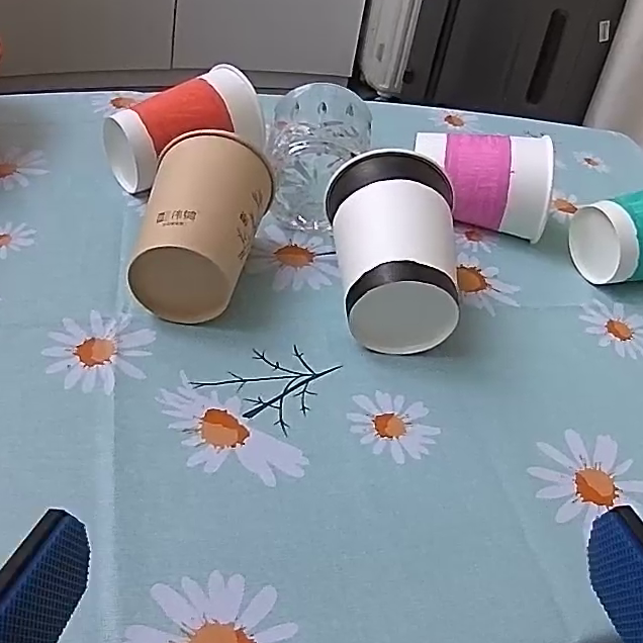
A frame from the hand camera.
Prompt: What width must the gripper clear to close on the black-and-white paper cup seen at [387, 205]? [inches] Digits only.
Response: 2.3

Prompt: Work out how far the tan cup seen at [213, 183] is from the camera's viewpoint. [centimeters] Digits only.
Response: 30.0

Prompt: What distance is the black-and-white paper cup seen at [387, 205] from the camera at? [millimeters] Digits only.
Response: 309

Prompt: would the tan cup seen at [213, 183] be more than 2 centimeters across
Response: yes

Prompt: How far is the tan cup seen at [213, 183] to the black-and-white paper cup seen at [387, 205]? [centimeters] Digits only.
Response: 8.8

